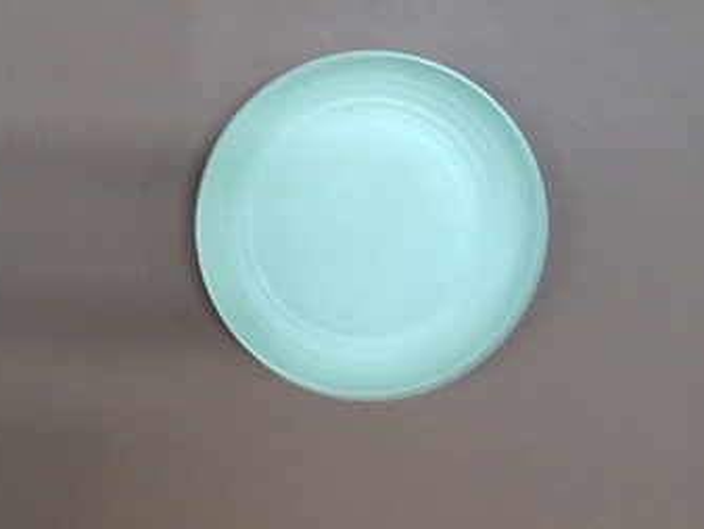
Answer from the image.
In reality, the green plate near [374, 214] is 22.5 centimetres wide.
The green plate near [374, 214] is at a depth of 53.3 centimetres.
